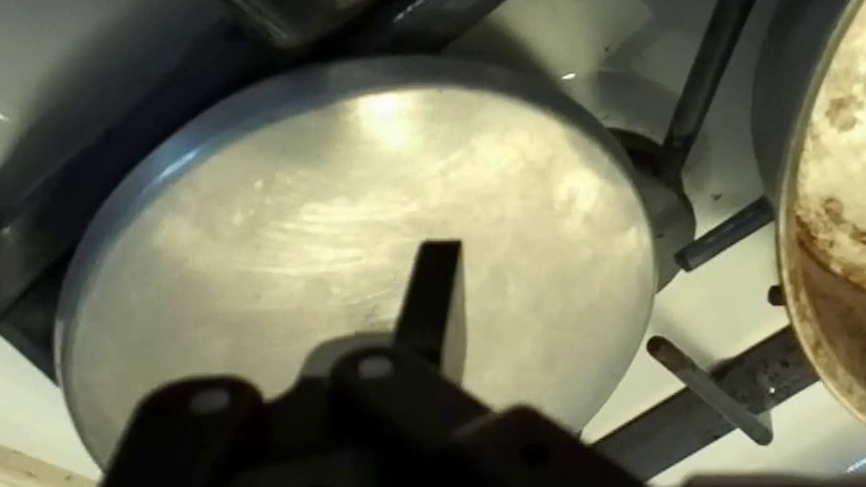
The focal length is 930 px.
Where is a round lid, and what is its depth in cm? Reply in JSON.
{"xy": [370, 157], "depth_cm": 21.1}
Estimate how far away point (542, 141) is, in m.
0.22
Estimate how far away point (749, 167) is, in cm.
29.8
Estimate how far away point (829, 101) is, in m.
0.25
